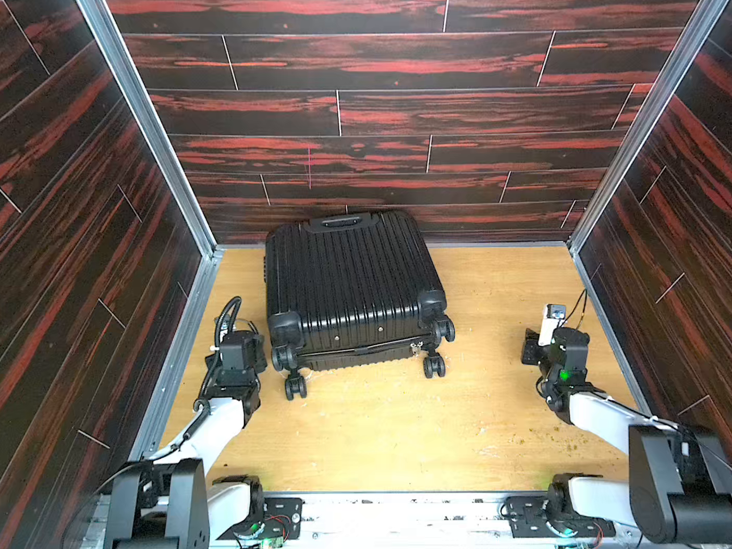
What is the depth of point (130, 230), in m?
0.878
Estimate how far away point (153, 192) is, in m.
0.967
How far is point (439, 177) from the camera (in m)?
1.052
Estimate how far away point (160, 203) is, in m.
1.008
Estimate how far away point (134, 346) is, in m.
0.899
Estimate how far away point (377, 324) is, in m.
0.808
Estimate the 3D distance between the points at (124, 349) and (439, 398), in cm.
72.3
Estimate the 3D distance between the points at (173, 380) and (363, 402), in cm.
48.4
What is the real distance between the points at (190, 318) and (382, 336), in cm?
61.4
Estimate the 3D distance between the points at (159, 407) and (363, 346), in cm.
53.2
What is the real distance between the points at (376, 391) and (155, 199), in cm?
73.8
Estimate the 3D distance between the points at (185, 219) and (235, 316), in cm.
54.6
